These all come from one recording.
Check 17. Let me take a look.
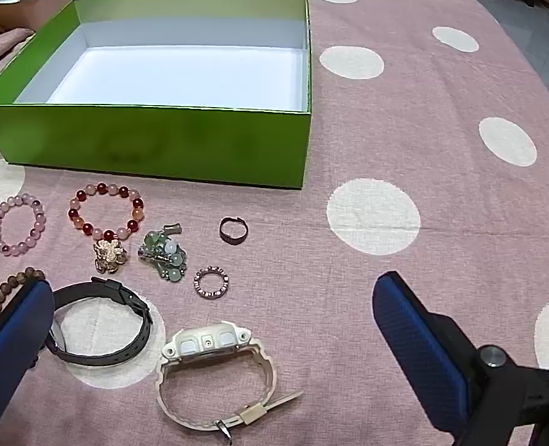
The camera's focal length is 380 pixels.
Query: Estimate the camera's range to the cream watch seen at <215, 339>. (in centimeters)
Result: From where the picture was taken, the cream watch seen at <215, 339> is about 18.5 centimetres away.
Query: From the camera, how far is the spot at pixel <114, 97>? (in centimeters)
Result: The distance between the lens and the spot at pixel <114, 97> is 34.4 centimetres.
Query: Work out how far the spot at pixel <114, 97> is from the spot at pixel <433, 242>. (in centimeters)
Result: From the spot at pixel <114, 97> to the spot at pixel <433, 242> it is 32.2 centimetres.
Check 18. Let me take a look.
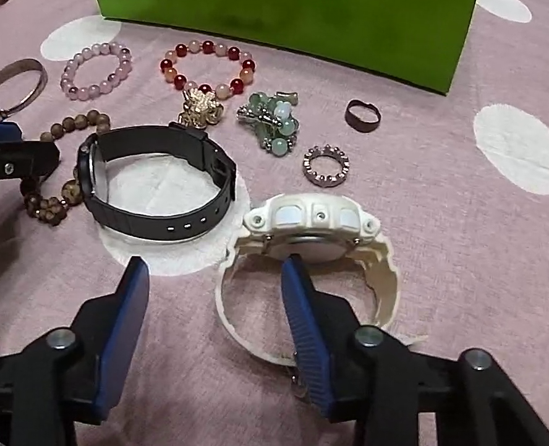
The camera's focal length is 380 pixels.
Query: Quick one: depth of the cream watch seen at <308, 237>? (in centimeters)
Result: As far as I can tell, the cream watch seen at <308, 237> is 12.4 centimetres from the camera.
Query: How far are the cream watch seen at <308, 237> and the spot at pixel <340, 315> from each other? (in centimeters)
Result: Between the cream watch seen at <308, 237> and the spot at pixel <340, 315>, the distance is 3.5 centimetres.
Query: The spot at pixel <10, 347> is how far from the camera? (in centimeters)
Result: The spot at pixel <10, 347> lies at roughly 13.0 centimetres from the camera.
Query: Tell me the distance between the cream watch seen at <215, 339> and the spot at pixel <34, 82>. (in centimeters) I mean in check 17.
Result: The direct distance between the cream watch seen at <215, 339> and the spot at pixel <34, 82> works out to 31.7 centimetres.
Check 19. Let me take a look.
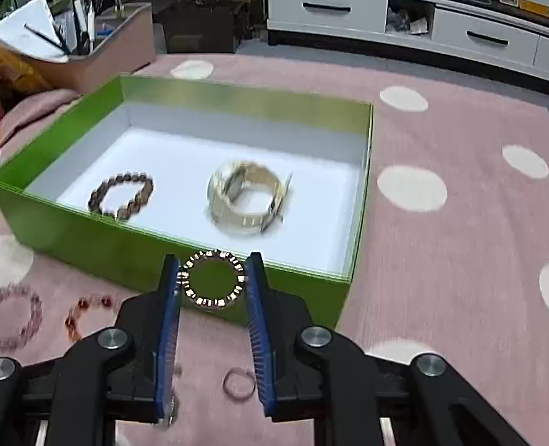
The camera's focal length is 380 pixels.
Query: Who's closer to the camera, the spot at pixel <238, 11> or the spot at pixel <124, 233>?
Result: Between the spot at pixel <238, 11> and the spot at pixel <124, 233>, the lens is nearest to the spot at pixel <124, 233>.
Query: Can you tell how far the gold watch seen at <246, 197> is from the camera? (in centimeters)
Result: The range from the camera to the gold watch seen at <246, 197> is 34.2 centimetres.
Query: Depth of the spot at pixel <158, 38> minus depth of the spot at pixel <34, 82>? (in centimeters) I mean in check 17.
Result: Along the optical axis, the spot at pixel <158, 38> lies beyond the spot at pixel <34, 82> by 8.0 centimetres.
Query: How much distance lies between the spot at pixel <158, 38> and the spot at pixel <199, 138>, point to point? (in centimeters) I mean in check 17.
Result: The Euclidean distance from the spot at pixel <158, 38> to the spot at pixel <199, 138> measures 22.6 centimetres.
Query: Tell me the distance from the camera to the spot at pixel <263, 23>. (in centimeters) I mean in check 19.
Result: From where the picture was taken, the spot at pixel <263, 23> is about 188.6 centimetres away.
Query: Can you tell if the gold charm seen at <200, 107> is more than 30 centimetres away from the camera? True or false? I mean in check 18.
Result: false
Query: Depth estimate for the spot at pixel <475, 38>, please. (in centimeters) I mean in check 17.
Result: The depth of the spot at pixel <475, 38> is 44.8 centimetres.
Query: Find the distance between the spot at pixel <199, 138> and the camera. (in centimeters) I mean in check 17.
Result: The depth at the spot at pixel <199, 138> is 24.9 centimetres.
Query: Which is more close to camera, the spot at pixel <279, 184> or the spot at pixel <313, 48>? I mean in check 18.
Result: Weighing the spot at pixel <279, 184> against the spot at pixel <313, 48> for camera distance, the nearer is the spot at pixel <279, 184>.
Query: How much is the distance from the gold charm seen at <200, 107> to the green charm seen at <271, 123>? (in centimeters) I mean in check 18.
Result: The gold charm seen at <200, 107> and the green charm seen at <271, 123> are 3.8 centimetres apart.
